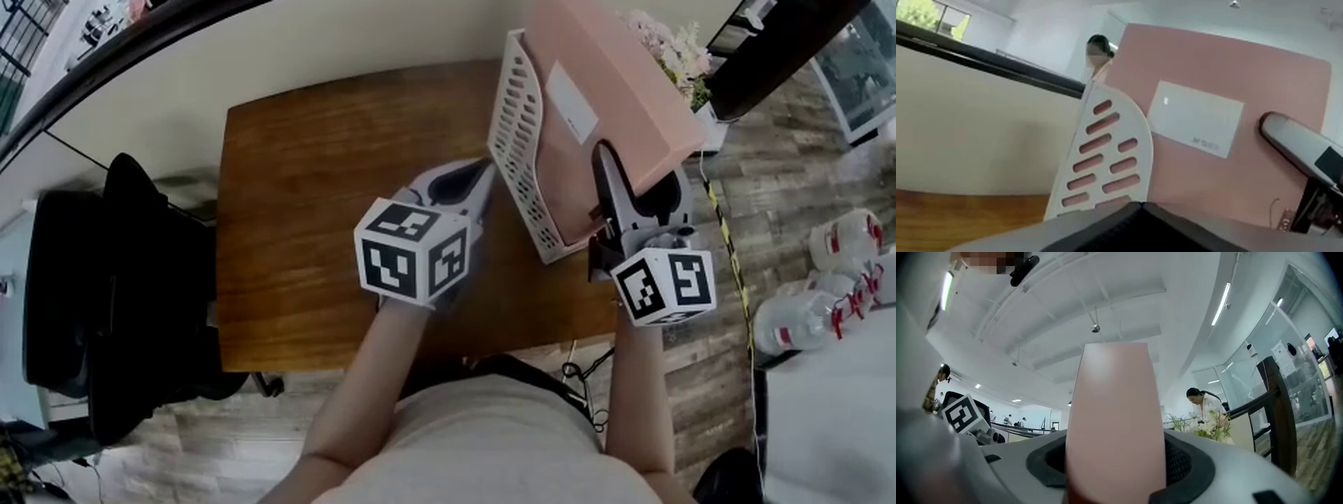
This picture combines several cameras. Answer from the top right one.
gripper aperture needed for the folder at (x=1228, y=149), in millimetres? My estimate is 50 millimetres.
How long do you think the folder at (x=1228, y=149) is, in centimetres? It's 7.9 centimetres long.
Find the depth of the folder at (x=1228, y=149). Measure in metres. I'd say 0.164 metres.
